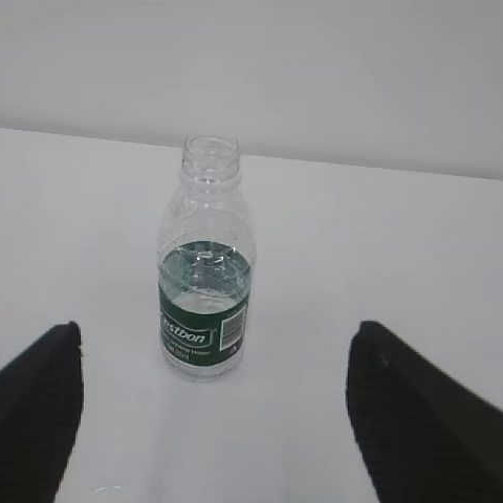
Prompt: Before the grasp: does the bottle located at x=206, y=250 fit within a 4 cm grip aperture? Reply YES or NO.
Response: NO

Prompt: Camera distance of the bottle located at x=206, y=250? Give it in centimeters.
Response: The depth of the bottle located at x=206, y=250 is 27.6 cm.

